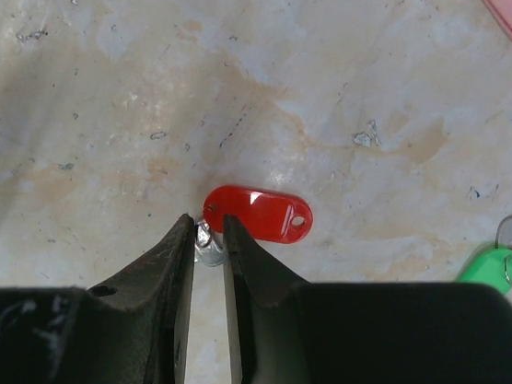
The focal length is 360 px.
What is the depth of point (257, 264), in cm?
9.0
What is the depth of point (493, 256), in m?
0.162
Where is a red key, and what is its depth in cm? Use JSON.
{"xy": [277, 217], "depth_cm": 15.8}
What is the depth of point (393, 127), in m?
0.149
